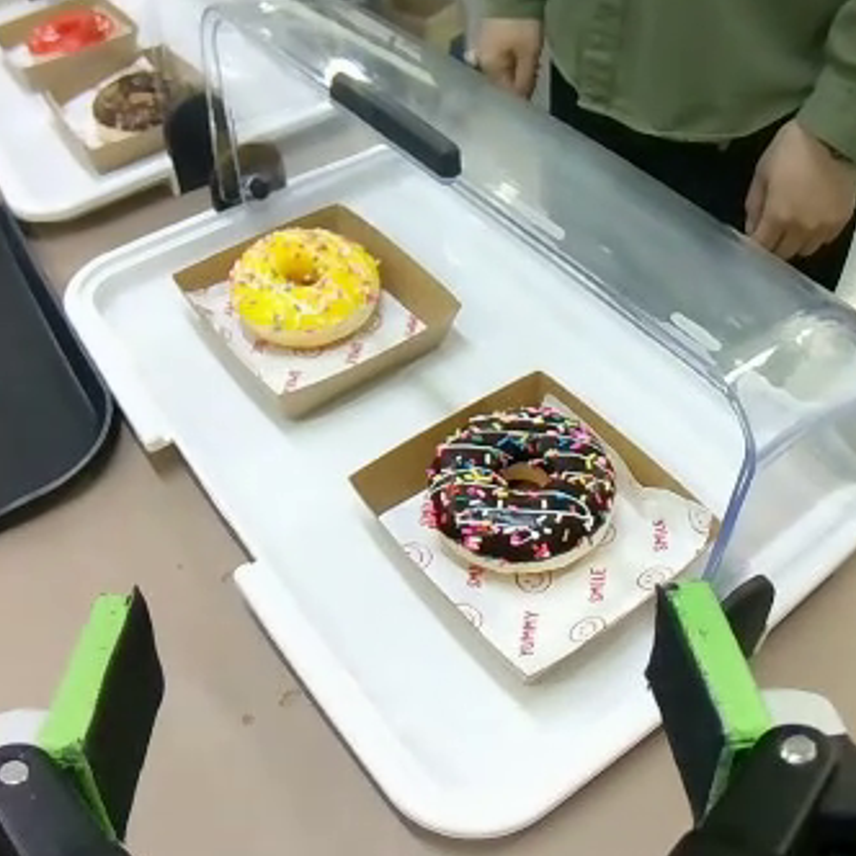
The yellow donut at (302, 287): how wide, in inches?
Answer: It measures about 3.6 inches.
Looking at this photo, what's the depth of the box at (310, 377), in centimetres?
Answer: Roughly 54.3 centimetres from the viewpoint.
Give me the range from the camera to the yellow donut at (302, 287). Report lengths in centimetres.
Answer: The yellow donut at (302, 287) sits about 57.5 centimetres away.
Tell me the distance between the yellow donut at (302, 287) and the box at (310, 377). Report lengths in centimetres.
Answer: Approximately 6.3 centimetres.
